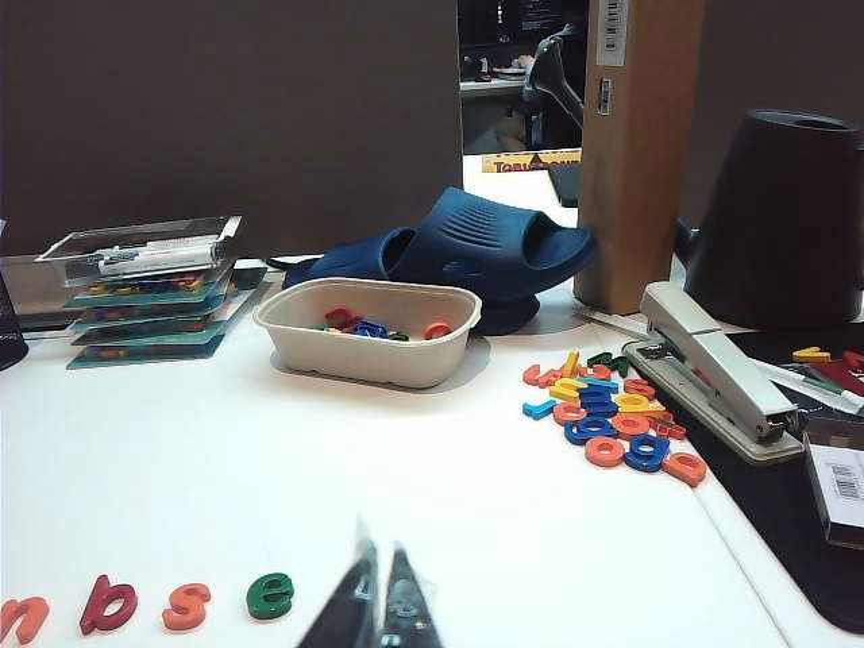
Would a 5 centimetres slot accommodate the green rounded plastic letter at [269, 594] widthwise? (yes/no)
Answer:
yes
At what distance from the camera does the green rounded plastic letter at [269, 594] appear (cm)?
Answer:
30.4 centimetres
